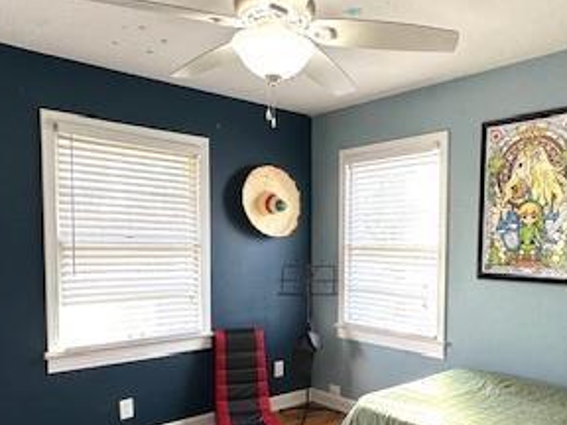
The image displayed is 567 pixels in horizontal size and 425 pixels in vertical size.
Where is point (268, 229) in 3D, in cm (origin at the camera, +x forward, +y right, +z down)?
(405, -7, 16)

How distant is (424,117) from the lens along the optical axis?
352cm

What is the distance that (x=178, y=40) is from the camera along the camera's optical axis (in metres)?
2.95

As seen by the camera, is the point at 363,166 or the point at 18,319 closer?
the point at 18,319

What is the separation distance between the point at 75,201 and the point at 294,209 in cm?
157

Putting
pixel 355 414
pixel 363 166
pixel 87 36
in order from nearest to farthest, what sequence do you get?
pixel 355 414 → pixel 87 36 → pixel 363 166

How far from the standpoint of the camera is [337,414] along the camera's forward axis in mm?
3995

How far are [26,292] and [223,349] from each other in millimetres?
1291

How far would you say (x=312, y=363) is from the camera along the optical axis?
13.9 feet

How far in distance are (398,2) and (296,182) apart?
2.13 meters

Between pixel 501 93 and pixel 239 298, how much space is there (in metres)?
2.37

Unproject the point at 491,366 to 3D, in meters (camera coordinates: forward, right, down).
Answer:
(2.98, 1.34, 0.99)

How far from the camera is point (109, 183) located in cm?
349

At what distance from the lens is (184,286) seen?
376cm

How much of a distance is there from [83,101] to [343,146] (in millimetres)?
1829

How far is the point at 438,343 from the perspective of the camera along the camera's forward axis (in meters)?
3.30

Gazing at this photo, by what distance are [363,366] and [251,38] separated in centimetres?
284

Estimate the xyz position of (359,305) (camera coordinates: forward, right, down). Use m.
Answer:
(3.94, 0.63, 0.76)

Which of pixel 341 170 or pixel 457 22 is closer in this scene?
pixel 457 22

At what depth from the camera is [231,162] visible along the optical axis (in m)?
4.00

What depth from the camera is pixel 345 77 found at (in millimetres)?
2422

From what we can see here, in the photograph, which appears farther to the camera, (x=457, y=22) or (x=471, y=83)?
(x=471, y=83)

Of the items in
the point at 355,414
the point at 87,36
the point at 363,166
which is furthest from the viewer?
the point at 363,166
